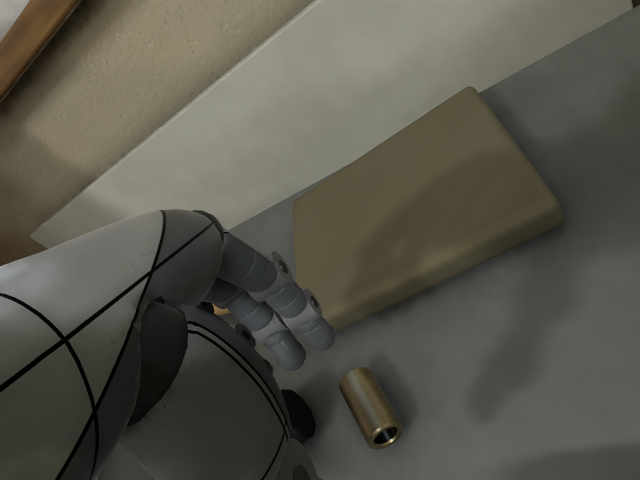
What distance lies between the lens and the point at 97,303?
0.070 meters

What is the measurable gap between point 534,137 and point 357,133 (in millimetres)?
328

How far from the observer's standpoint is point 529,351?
209mm

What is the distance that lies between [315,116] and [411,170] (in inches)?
12.00

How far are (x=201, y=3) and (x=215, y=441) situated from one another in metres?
0.561

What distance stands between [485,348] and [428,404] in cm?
4.4

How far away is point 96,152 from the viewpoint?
70.3cm

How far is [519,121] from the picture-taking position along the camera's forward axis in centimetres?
29.4

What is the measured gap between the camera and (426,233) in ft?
0.849

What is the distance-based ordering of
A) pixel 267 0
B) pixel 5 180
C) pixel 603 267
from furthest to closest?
pixel 5 180 → pixel 267 0 → pixel 603 267

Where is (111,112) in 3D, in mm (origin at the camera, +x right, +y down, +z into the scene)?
(-324, -198, 640)

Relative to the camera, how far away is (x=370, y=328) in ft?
0.914

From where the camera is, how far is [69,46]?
56.1 centimetres

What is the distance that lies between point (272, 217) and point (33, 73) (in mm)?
451

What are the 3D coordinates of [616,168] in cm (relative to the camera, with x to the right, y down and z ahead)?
(16.6, -4.0, 23.1)

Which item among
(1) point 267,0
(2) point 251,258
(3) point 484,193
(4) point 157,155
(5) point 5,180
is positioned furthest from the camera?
(5) point 5,180

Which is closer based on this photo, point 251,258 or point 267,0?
point 251,258

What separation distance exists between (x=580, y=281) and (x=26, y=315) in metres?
0.233

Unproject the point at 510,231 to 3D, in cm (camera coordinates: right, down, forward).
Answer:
(10.6, -0.5, 22.9)

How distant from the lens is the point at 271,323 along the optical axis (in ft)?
0.663

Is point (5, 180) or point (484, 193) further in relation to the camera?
point (5, 180)

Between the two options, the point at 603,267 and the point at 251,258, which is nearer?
the point at 251,258

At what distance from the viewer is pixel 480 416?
0.207 metres
